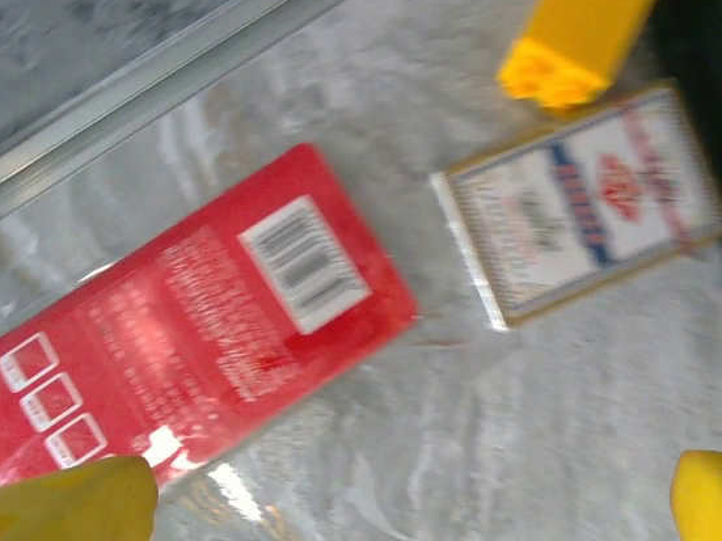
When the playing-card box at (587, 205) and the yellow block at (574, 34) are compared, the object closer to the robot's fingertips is the playing-card box.
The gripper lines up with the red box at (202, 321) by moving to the left.
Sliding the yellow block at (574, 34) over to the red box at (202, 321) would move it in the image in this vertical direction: down.
